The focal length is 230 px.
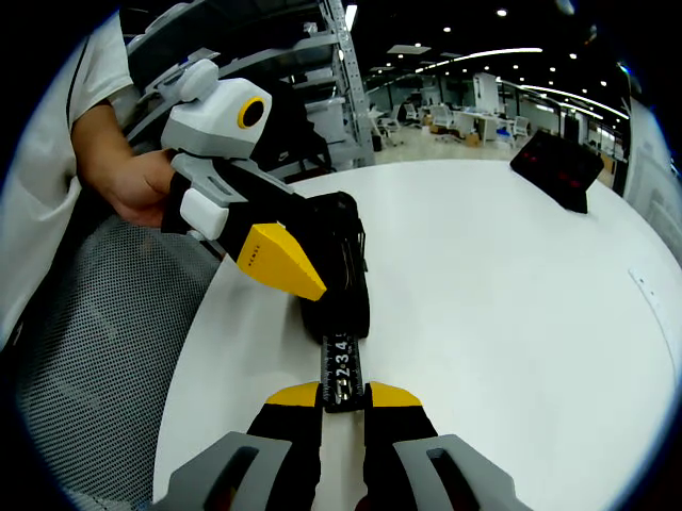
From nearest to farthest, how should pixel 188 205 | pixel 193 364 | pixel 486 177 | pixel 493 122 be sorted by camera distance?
pixel 188 205 < pixel 193 364 < pixel 486 177 < pixel 493 122

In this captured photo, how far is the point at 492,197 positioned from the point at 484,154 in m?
3.481

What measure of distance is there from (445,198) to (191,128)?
0.324m

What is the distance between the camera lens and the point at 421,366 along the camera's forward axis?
0.437 ft

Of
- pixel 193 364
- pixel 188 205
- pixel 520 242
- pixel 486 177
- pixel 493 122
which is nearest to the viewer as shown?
pixel 188 205

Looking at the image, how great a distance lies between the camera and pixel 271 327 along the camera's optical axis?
17.9 cm

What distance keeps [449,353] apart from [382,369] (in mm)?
48

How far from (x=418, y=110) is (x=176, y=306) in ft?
17.341

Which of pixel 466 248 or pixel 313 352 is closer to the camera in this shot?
pixel 313 352

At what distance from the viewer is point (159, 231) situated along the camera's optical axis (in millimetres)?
213

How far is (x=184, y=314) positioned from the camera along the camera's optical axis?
218 mm

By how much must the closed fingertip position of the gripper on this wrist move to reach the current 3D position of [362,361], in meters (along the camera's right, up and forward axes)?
(0.009, -0.001, 0.019)

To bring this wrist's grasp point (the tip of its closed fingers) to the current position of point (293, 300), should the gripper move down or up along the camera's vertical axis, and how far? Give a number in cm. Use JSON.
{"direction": "up", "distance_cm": 3.4}

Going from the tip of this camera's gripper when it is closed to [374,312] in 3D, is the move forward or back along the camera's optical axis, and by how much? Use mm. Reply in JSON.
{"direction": "forward", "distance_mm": 49}

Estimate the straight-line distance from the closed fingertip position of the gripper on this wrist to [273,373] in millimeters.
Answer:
61

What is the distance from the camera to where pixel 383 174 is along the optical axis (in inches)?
16.32

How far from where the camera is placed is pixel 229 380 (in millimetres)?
143

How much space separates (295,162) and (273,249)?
2.970ft

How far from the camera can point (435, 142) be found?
3303 mm

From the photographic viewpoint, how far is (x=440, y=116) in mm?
3215

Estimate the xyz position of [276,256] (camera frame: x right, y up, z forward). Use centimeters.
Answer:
(-3.5, 0.7, 11.2)

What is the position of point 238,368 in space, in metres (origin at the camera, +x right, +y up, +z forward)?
(-0.083, -0.078, 0.151)

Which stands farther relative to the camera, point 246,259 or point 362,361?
point 362,361

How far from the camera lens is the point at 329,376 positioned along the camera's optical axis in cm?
11.8

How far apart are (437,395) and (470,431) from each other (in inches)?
1.34

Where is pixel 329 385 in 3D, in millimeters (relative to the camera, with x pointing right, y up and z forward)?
(-8, -64, 113)

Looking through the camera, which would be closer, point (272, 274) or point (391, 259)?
point (272, 274)
